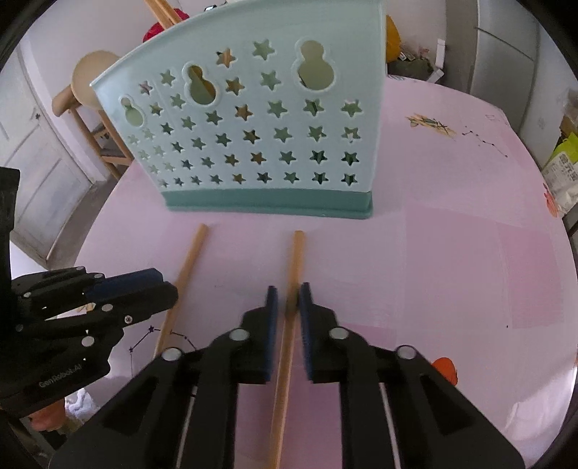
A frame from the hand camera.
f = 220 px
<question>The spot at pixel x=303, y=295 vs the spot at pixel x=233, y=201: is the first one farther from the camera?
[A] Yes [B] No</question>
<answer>[B]</answer>
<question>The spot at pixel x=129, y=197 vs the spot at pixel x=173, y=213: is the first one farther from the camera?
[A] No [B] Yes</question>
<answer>[B]</answer>
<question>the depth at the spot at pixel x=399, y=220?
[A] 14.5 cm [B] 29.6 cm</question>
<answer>[A]</answer>
